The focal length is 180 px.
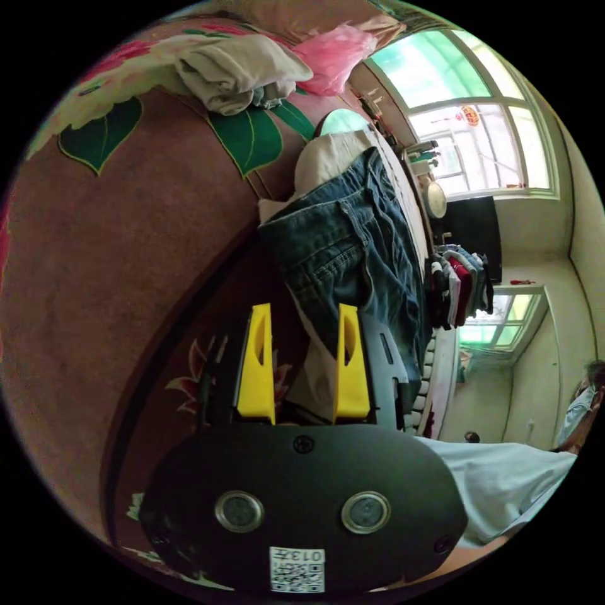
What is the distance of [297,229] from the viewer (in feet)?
0.599

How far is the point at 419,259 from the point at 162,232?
0.975 metres

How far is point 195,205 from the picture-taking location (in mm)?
175

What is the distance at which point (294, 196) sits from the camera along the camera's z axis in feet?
0.800

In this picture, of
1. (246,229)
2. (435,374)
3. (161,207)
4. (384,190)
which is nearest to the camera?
(161,207)

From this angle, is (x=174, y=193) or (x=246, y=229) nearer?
(x=174, y=193)

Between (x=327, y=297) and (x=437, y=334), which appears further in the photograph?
(x=437, y=334)

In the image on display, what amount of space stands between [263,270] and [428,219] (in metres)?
1.739

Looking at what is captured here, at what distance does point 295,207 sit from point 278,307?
0.142 meters

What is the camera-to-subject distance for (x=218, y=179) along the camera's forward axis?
0.192 meters

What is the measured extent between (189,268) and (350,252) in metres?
0.202

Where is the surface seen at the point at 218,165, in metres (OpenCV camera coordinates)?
(-0.124, -0.202, 0.189)

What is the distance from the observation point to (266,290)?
0.251m

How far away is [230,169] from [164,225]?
0.429 ft

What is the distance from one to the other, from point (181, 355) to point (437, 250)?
191.5cm

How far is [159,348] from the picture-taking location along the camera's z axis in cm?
15.2

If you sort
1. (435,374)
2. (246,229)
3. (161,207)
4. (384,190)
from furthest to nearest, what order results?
(435,374), (384,190), (246,229), (161,207)

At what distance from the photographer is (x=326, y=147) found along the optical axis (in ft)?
0.711

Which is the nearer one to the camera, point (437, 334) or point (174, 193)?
point (174, 193)

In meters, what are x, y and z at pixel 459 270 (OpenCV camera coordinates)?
(0.810, -0.193, 0.710)

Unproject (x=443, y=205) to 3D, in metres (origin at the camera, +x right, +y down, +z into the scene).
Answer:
(1.318, -0.955, 1.205)

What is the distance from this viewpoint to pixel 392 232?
31.8 cm

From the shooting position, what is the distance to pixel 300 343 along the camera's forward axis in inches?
11.82
